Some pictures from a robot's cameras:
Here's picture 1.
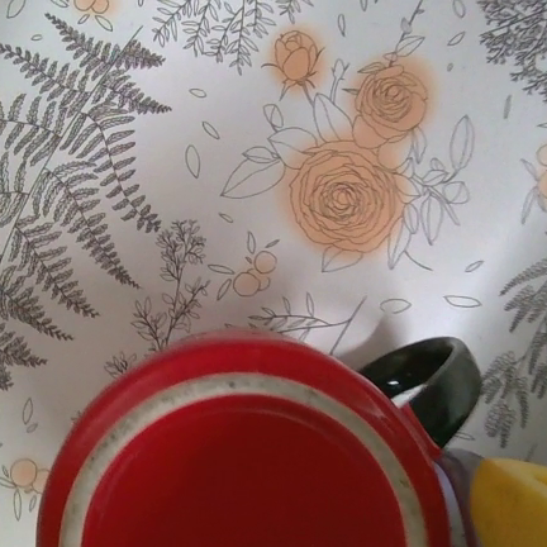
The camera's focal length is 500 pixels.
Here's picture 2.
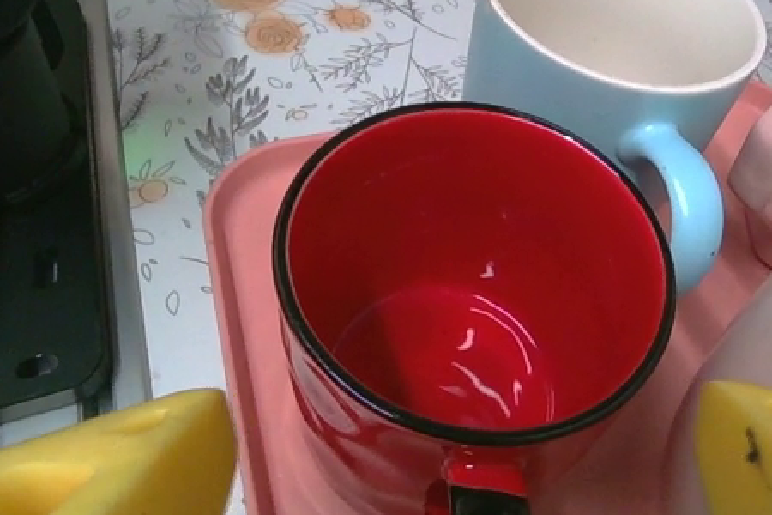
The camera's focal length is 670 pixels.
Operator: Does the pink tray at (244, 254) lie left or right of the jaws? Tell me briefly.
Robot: Left, no doubt.
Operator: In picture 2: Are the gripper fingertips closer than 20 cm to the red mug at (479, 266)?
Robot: Yes
